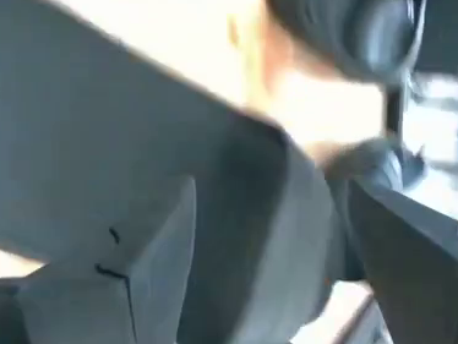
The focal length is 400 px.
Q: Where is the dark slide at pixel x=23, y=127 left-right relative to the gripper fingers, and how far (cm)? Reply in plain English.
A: Laterally, the dark slide at pixel x=23, y=127 lies away from the gripper tips by 8.9 cm to the left.
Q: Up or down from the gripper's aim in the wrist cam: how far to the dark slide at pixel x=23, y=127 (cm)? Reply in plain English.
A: The gripper's vertical error to the dark slide at pixel x=23, y=127, expressed in its own frame, is 0.6 cm up.
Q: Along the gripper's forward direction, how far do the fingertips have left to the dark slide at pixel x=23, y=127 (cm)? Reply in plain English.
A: Moving straight along its axis, the tool tip reaches the level of the dark slide at pixel x=23, y=127 after 3.5 cm.
